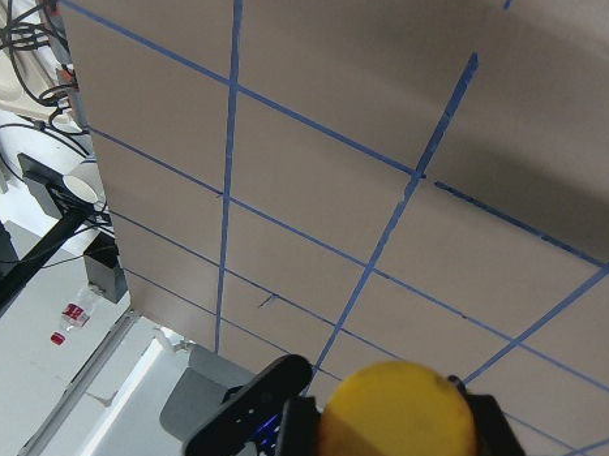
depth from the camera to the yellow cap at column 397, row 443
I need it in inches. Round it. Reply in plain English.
In camera coordinates, the yellow cap at column 397, row 443 has a depth of 5 in.
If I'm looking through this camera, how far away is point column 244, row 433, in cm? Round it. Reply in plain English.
Point column 244, row 433 sits 35 cm from the camera.
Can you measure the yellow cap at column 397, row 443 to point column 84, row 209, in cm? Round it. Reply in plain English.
Straight-line distance, the yellow cap at column 397, row 443 to point column 84, row 209: 133 cm.
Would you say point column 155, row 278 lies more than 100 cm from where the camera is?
yes
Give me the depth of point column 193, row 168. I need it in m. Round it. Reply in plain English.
The camera is separated from point column 193, row 168 by 0.90 m.
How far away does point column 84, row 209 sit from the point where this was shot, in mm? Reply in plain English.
From where the picture was taken, point column 84, row 209 is about 1363 mm away.
